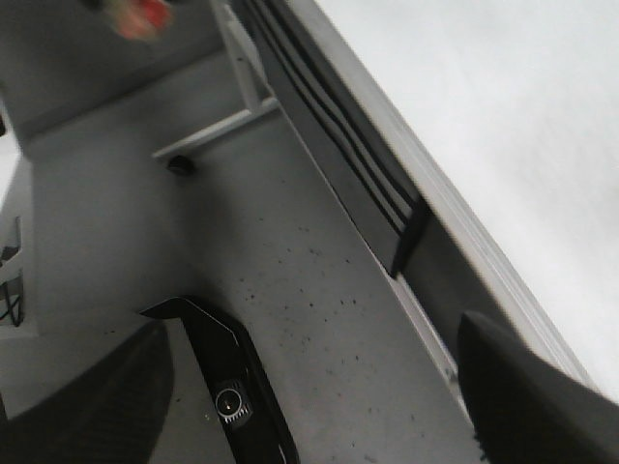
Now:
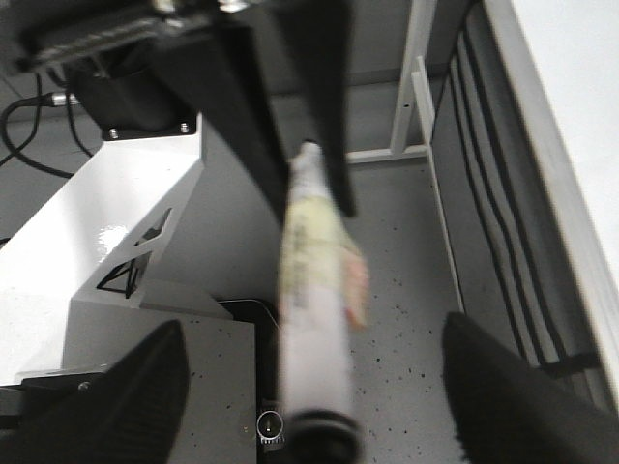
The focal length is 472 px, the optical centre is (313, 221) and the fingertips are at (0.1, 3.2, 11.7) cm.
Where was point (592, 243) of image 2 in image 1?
[365, 78]
